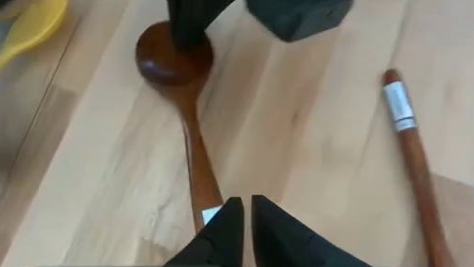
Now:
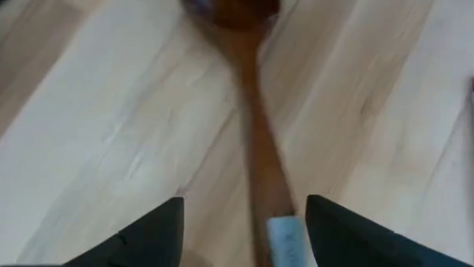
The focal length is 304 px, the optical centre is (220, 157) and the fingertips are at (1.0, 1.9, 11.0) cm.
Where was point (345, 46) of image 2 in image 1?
[272, 75]
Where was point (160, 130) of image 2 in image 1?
[140, 166]
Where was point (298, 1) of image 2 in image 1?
[229, 52]
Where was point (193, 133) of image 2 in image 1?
[164, 164]
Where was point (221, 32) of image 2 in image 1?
[168, 89]
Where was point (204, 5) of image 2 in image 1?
[155, 72]
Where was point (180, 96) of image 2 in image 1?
[152, 140]
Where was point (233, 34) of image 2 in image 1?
[176, 89]
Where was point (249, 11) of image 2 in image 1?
[191, 68]
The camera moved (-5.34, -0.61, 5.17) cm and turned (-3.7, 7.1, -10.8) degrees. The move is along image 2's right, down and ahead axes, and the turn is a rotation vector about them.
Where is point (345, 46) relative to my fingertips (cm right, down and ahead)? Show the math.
Match in image 1: (272, 75)
Lens distortion: small
Without the rotation = (272, 75) rotated by (3.7, -7.1, 10.8) degrees = (251, 63)
Parallax in x = 251 - 345 = -94 px
Pixels from centre = 251 - 220 = 31 px
Depth = (focal length * move right - pixels from centre * move ahead) / parallax = (304 * (-5.34) - 31 * 5.17) / (-94) = (-1623.36 - 160.27) / (-94) = -1783.63 / (-94) = 19.0 cm
Right of the camera = (x - centre x) * depth / focal length = (345 - 220) * 19.0 / 304 = 7.8 cm
Down from the camera = (y - centre y) * depth / focal length = (46 - 157) * 19.0 / 304 = -6.9 cm
From the fingertips = (right, down, depth) - fingertips = (7.8, -6.9, 19.0) - (1.0, 1.9, 11.0) = (6.8, -8.8, 8.0) cm
Would the fingertips close on that exact spot? no
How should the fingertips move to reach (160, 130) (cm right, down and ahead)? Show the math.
Match in image 1: (140, 166)
Lens distortion: small
Without the rotation = (140, 166) rotated by (3.7, -7.1, 10.8) degrees = (100, 127)
Parallax in x = 100 - 160 = -60 px
Pixels from centre = 100 - 220 = -120 px
Depth = (focal length * move right - pixels from centre * move ahead) / parallax = (304 * (-5.34) - (-120) * 5.17) / (-60) = (-1623.36 - (-620.4)) / (-60) = -1002.96 / (-60) = 16.7 cm
Right of the camera = (x - centre x) * depth / focal length = (160 - 220) * 16.7 / 304 = -3.3 cm
Down from the camera = (y - centre y) * depth / focal length = (130 - 157) * 16.7 / 304 = -1.5 cm
From the fingertips = (right, down, depth) - fingertips = (-3.3, -1.5, 16.7) - (1.0, 1.9, 11.0) = (-4.3, -3.4, 5.7) cm
Would the fingertips close on that exact spot? no
